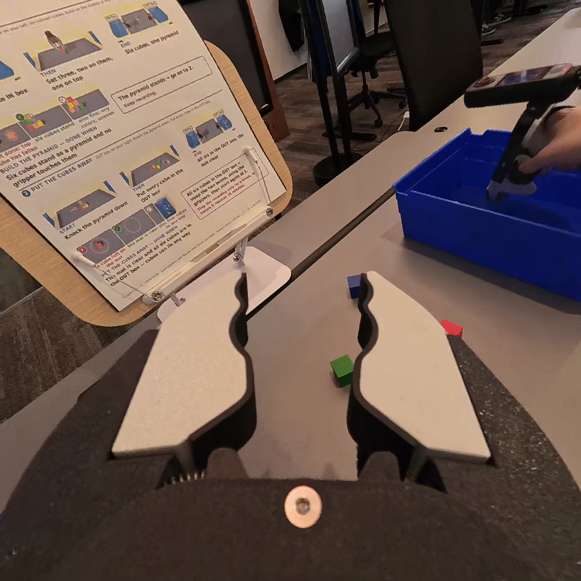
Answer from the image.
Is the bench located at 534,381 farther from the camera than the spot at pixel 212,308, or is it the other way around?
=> the bench located at 534,381
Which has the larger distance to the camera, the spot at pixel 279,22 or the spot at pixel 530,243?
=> the spot at pixel 279,22
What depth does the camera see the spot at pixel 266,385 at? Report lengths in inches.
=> 16.2 inches
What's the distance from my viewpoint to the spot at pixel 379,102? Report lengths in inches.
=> 118.9 inches
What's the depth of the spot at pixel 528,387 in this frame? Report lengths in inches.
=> 12.4 inches
